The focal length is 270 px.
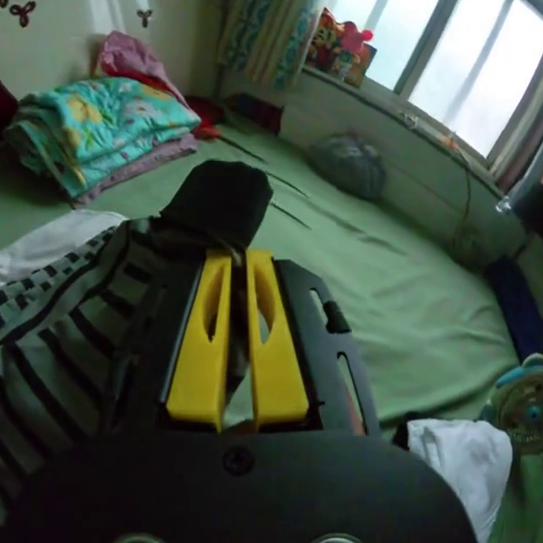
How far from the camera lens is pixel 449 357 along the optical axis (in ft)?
2.468

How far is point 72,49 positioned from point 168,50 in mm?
562

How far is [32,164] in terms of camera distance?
49.4cm

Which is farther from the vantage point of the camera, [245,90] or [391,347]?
[245,90]

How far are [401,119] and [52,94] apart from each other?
5.183ft

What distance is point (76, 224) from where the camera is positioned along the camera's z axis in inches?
19.97

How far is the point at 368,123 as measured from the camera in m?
1.328

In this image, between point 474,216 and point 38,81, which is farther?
point 474,216

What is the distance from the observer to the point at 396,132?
1.297 meters

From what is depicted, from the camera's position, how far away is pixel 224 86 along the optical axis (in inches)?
58.01

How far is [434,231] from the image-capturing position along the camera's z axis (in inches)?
59.11

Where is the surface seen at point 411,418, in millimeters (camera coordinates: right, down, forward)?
(299, 308, 478)

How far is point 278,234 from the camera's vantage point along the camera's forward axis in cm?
83.3

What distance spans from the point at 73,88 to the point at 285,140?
3.989 ft

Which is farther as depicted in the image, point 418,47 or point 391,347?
point 418,47

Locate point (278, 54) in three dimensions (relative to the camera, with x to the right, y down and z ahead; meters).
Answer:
(0.063, -1.175, 1.180)

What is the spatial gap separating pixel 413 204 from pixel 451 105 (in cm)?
78.4

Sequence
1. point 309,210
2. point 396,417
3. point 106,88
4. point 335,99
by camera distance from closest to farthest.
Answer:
1. point 396,417
2. point 106,88
3. point 309,210
4. point 335,99

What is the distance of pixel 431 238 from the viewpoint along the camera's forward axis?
1440mm

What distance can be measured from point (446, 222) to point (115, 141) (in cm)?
173.0

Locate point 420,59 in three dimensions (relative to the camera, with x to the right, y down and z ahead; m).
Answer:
(0.943, -1.263, 1.189)

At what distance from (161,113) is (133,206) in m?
0.347

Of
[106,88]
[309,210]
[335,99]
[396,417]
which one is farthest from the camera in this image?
[335,99]
